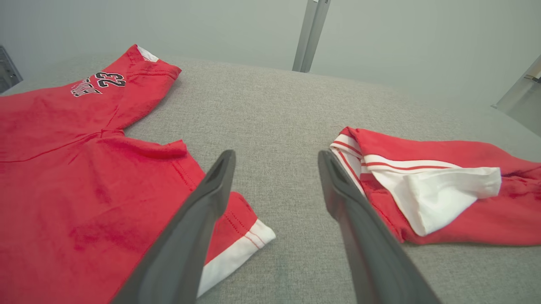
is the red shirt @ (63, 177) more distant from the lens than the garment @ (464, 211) No
